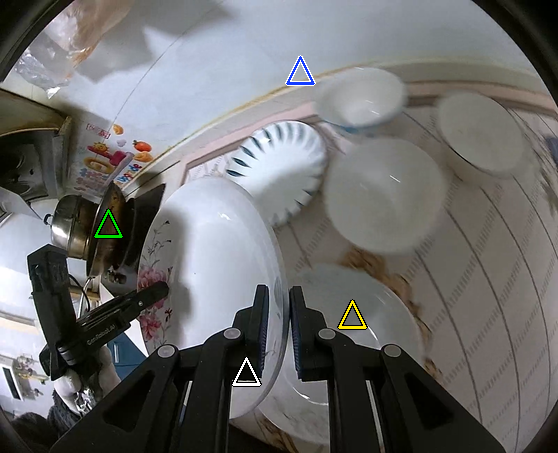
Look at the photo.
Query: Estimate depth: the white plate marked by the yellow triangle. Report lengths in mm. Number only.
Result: 182
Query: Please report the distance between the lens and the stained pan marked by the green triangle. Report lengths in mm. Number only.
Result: 406
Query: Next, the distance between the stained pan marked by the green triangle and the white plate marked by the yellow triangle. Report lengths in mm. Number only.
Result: 543
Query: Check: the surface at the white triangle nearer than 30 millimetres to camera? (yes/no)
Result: no
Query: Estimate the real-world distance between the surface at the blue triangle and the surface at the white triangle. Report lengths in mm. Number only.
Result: 348
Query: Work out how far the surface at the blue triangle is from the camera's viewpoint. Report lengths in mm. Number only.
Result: 247
